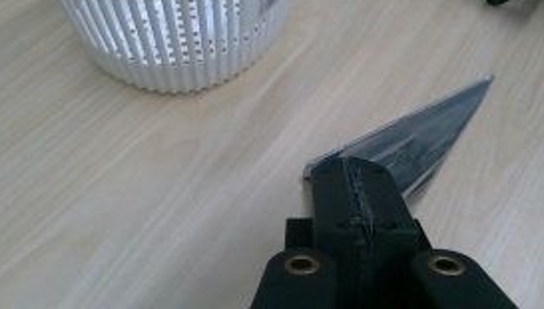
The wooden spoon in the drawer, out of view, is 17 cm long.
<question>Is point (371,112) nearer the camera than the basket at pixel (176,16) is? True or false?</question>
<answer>False</answer>
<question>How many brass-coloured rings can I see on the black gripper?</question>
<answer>Two rings</answer>
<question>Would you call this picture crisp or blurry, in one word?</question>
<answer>Blurry</answer>
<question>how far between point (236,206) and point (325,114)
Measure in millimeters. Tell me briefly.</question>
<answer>86 mm</answer>
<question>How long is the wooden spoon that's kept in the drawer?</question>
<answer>17 cm</answer>
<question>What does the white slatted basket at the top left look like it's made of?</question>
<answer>It seems to be made of plastic.</answer>
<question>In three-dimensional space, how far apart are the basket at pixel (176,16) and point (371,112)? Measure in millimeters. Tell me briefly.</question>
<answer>Roughly 136 mm.</answer>
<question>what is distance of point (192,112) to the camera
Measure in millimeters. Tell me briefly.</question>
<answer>Approximately 280 mm.</answer>
